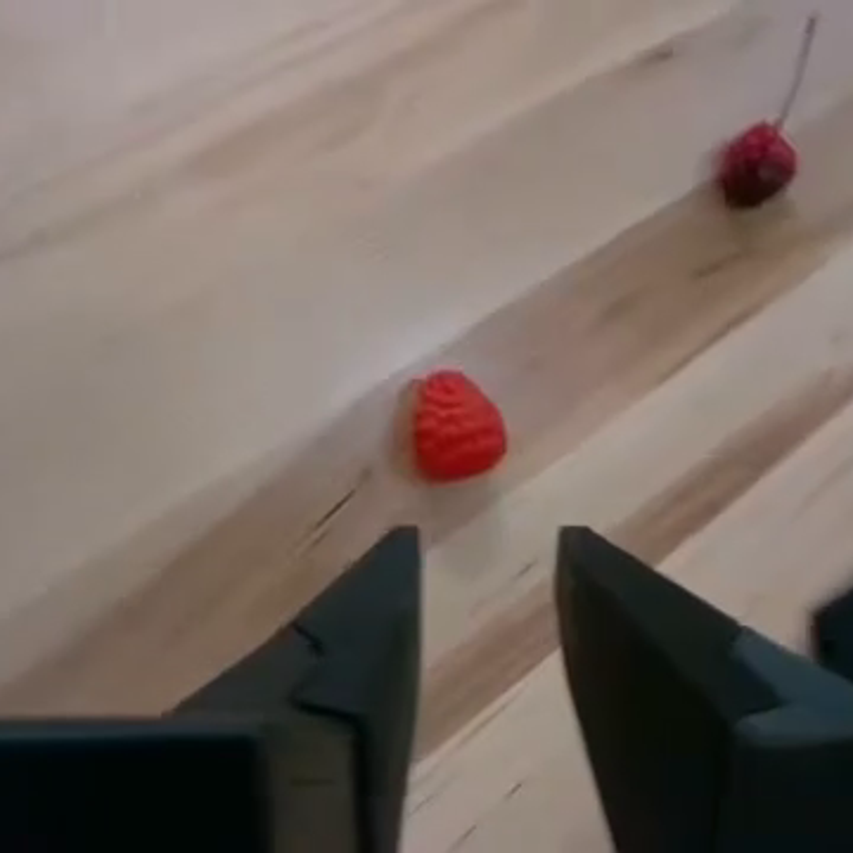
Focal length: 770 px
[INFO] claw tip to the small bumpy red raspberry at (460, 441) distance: 80 millimeters
